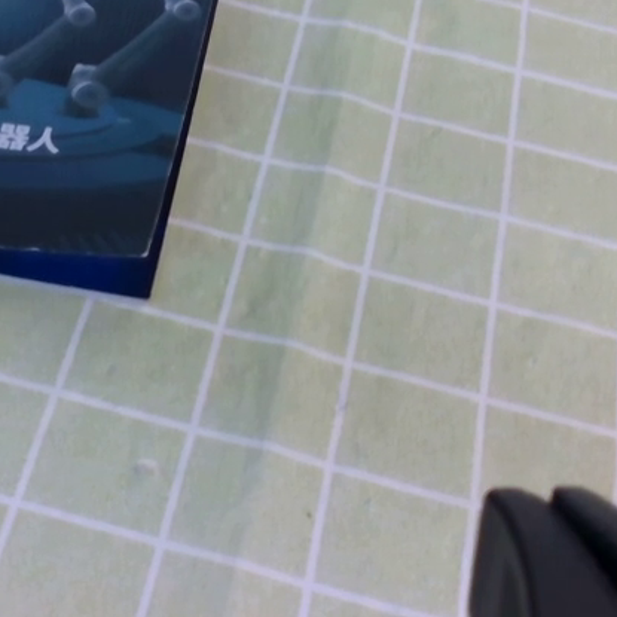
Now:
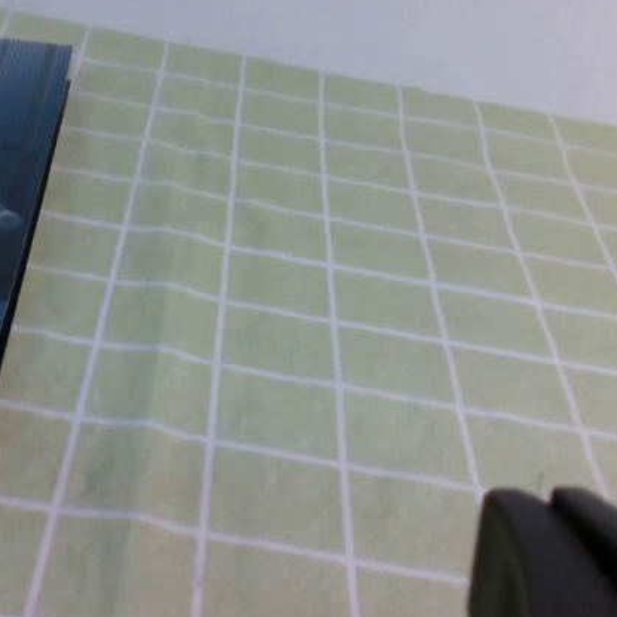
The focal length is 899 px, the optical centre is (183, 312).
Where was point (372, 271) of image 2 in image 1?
[563, 80]
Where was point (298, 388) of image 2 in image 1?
[460, 218]
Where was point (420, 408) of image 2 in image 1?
[582, 246]
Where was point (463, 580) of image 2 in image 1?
[586, 426]
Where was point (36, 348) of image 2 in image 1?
[209, 163]
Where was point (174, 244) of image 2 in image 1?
[354, 41]
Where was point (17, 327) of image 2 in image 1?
[191, 140]
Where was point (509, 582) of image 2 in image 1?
on the gripper
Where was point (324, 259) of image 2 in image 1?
[514, 63]
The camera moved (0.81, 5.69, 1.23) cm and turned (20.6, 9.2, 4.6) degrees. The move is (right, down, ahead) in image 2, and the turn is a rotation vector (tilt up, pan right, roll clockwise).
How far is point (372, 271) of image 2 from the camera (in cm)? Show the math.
Match in image 1: (563, 80)
Lens distortion: small
Without the rotation = (563, 80) rotated by (-20.6, -9.2, -4.6) degrees = (387, 390)
Shift in y = 390 - 271 = 119 px
Pixels from centre = 390 - 312 = 78 px
Depth = (focal length · move down - pixels from centre · move ahead) / shift = (899 · 5.69 - 78 · 1.23) / 119 = (5115.31 - 95.94) / 119 = 5019.37 / 119 = 42.2 cm
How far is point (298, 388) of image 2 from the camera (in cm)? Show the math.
Match in image 1: (460, 218)
Lens distortion: small
Without the rotation = (460, 218) rotated by (-20.6, -9.2, -4.6) degrees = (316, 528)
Shift in y = 528 - 388 = 140 px
Pixels from centre = 528 - 312 = 216 px
Depth = (focal length · move down - pixels from centre · move ahead) / shift = (899 · 5.69 - 216 · 1.23) / 140 = (5115.31 - 265.68) / 140 = 4849.63 / 140 = 34.6 cm
